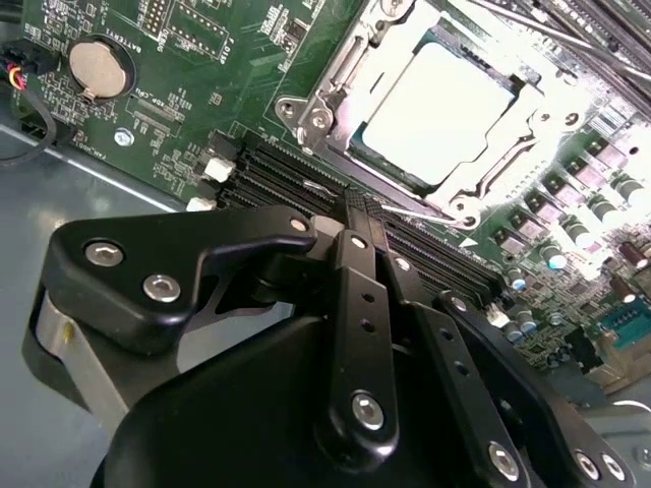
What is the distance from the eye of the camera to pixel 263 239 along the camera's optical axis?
0.10 m

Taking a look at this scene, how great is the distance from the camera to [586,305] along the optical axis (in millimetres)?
208

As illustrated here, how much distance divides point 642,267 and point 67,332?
0.23 meters

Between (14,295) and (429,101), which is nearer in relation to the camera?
(429,101)

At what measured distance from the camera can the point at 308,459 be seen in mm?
59

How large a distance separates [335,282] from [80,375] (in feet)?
0.18

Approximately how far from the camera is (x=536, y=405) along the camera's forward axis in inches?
3.50

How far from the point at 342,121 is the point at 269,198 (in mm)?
48

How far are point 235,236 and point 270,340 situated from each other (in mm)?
28

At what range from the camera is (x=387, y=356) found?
3.02 inches

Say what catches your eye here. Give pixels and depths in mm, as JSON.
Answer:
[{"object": "round silver coin battery", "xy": [100, 68], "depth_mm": 145}, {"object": "cpu", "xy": [437, 113], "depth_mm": 147}, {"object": "green circuit board", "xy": [204, 82], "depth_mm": 152}]

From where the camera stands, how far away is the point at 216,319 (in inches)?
3.92

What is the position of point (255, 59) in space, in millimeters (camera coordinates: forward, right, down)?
(146, -25, -67)

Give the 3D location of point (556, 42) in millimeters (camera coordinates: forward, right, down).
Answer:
(137, 80, -69)

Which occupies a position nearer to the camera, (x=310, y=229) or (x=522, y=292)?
(x=310, y=229)

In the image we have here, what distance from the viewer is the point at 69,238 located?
7.1 cm

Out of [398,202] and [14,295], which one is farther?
[14,295]

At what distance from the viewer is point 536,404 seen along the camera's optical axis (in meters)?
0.09
